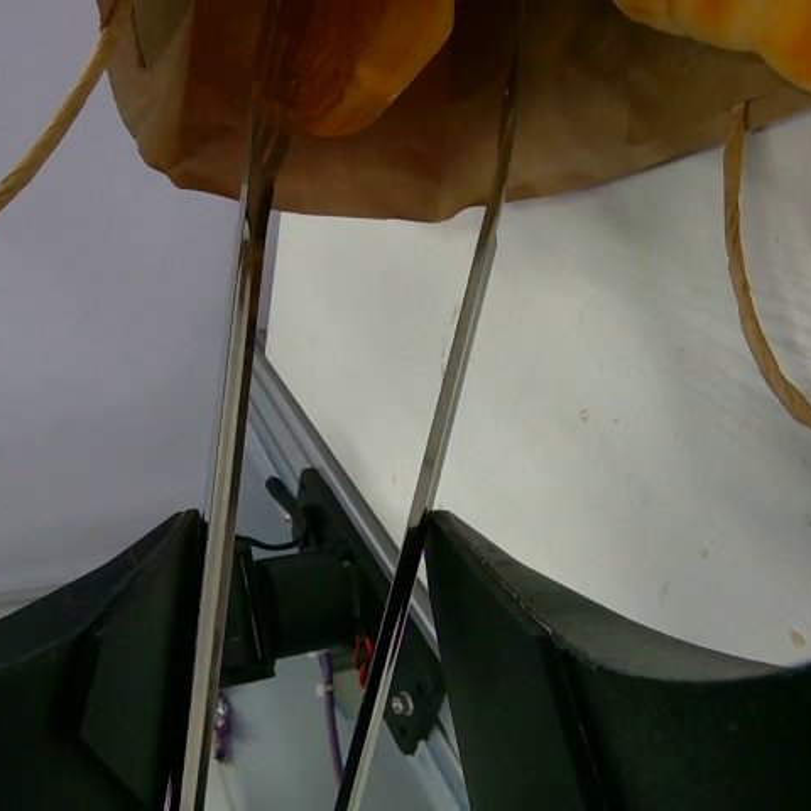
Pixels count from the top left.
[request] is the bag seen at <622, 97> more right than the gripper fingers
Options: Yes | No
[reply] Yes
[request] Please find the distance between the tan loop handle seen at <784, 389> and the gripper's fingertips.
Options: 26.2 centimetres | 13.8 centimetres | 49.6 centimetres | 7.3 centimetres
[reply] 13.8 centimetres
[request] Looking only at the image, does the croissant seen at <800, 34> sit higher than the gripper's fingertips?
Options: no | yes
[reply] yes
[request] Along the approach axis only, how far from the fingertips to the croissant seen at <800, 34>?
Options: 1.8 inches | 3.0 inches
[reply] 3.0 inches
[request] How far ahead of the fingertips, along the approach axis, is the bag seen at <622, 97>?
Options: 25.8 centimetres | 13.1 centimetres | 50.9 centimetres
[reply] 13.1 centimetres
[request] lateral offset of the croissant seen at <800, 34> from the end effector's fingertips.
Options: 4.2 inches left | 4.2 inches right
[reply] 4.2 inches right
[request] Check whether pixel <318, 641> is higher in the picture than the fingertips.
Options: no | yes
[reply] no
